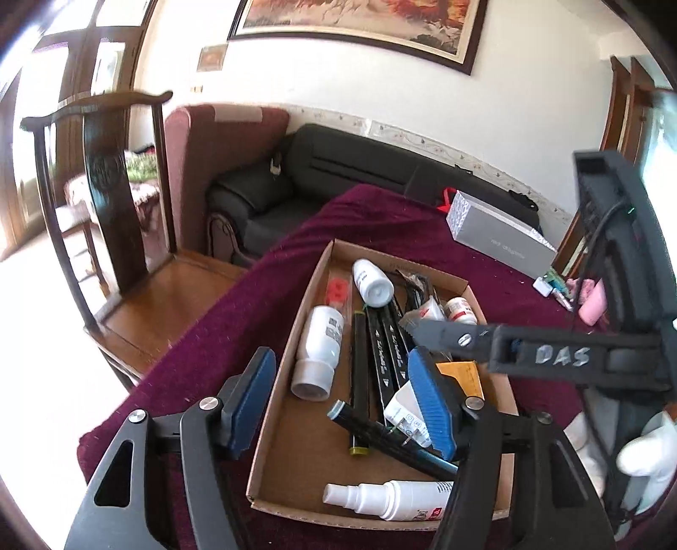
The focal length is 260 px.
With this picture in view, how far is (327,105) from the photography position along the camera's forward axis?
148.5 centimetres

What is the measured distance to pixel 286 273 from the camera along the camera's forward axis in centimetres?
29.3

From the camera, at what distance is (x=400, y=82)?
4.233 ft

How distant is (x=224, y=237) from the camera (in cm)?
125.5

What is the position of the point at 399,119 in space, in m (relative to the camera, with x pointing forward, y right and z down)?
(1.442, 0.403, -1.121)

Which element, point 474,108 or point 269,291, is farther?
point 474,108

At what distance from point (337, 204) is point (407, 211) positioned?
0.764ft

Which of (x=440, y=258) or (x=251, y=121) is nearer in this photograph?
(x=440, y=258)

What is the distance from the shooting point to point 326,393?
172 millimetres

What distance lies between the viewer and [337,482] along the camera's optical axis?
13.4cm

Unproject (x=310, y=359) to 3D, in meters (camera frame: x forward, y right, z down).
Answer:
(0.179, -0.020, 0.052)

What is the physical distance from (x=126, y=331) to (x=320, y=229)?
1.613 feet

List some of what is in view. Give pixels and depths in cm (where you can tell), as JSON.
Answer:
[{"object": "cardboard box", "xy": [271, 402]}, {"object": "spray bottle", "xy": [389, 499], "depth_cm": 11.0}, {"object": "black marker", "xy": [394, 436], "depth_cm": 14.3}, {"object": "markers", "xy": [379, 339], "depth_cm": 22.9}, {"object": "grey box", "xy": [499, 237], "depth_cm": 51.6}, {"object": "white bottles", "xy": [322, 339], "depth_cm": 19.3}]

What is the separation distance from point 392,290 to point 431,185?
1.392m

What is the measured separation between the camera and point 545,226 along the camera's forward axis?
1478mm

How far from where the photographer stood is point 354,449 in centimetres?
14.6

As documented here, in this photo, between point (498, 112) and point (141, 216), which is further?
point (498, 112)

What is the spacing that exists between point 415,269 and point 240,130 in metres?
1.286
